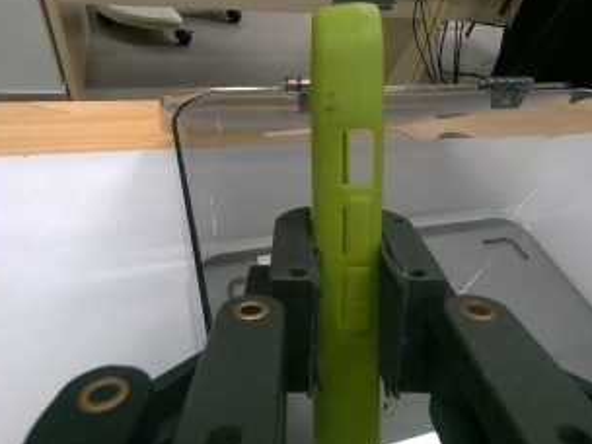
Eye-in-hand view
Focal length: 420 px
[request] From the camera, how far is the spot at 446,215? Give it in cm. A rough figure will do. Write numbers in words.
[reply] Twenty-eight centimetres
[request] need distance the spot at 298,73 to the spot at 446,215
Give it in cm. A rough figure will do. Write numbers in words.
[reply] One hundred fifty-seven centimetres
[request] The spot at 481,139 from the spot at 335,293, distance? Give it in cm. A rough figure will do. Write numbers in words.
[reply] Eighteen centimetres
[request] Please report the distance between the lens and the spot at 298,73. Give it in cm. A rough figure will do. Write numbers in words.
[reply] One hundred seventy-three centimetres
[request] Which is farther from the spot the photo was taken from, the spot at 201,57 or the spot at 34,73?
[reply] The spot at 201,57
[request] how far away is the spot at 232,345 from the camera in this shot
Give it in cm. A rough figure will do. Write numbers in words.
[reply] Six centimetres
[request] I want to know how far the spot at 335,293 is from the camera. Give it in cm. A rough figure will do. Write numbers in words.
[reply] Nine centimetres
